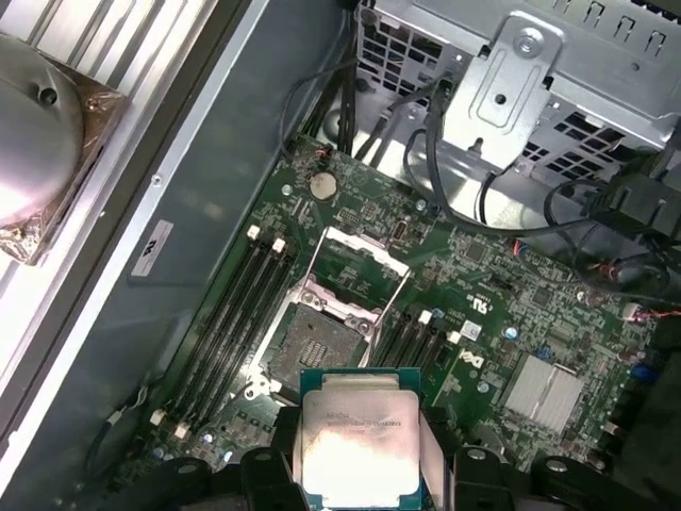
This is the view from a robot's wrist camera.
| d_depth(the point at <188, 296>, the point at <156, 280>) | 58 millimeters |
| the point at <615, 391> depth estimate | 304 millimeters |
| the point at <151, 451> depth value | 307 millimeters |
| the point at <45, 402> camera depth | 164 millimeters |
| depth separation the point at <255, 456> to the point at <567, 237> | 194 millimeters |
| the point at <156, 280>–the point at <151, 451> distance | 156 millimeters |
